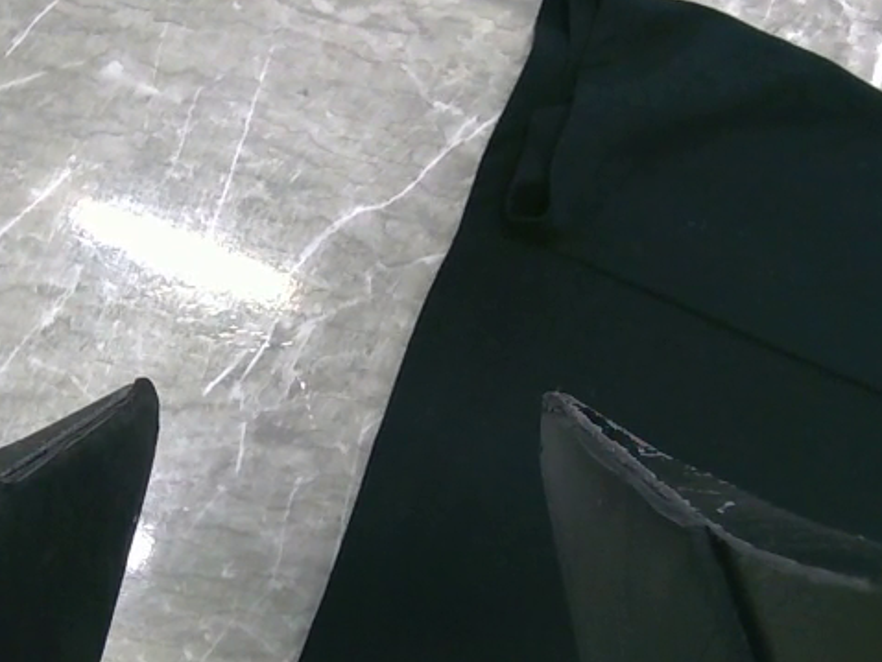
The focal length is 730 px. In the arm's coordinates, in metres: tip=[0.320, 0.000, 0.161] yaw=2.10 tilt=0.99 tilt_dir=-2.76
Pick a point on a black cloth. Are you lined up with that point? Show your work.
Black cloth: at (713, 242)
Going straight down, the gripper lands at: (283, 397)
Offset right in the image ≈ 0.193 m
Offset up in the image ≈ 0.072 m
Image right, in the arm's axes = (cos(yaw), sin(yaw)) = (cos(2.10), sin(2.10)) = (-0.505, 0.863)
Image up, in the arm's axes = (-sin(yaw), cos(yaw)) = (-0.863, -0.505)
Move = offset right * image right + offset up * image up = 0.193 * (-0.505, 0.863) + 0.072 * (-0.863, -0.505) = (-0.160, 0.130) m
New position = tip + move = (0.320, 0.000) + (-0.160, 0.130) = (0.160, 0.130) m
Distance to move = sqrt((-0.160)^2 + 0.130^2) = 0.206 m
Lined up (within 0.02 m)? 0.206 >= 0.02, so no
